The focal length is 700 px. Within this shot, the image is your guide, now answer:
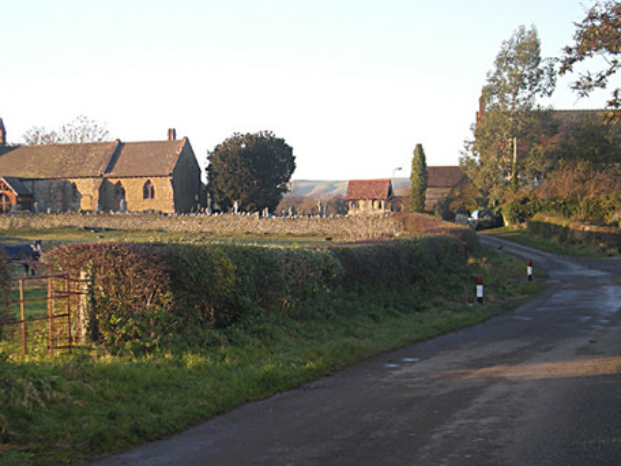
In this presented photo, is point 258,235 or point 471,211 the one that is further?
point 471,211

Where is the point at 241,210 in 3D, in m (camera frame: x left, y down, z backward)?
(7.20, -2.33, -73.28)

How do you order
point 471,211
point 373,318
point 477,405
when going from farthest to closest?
point 471,211 → point 373,318 → point 477,405

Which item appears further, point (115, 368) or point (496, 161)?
point (496, 161)

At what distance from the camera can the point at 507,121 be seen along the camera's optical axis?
231ft

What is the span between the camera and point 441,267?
28822 millimetres

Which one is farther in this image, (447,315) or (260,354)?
(447,315)

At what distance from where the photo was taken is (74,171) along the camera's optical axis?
77044 mm

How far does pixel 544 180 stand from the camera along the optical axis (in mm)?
67902

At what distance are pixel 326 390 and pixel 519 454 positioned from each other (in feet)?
14.3

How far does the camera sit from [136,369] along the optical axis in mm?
10980

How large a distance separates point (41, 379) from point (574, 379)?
8.71 meters

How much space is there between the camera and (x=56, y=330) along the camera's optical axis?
1311 cm

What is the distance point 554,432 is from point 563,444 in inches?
22.4

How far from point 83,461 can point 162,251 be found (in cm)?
652

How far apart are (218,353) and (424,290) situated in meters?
13.8

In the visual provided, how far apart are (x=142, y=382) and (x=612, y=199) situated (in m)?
51.3

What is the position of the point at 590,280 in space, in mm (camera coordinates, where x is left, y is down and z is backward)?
(-12989, 2204, -33332)

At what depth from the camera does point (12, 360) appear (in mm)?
11008

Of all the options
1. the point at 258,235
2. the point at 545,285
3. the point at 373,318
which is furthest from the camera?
the point at 258,235

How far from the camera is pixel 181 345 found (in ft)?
43.0

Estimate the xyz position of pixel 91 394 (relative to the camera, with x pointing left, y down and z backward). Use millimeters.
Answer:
(3055, 2257, -9624)

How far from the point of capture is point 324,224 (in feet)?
164
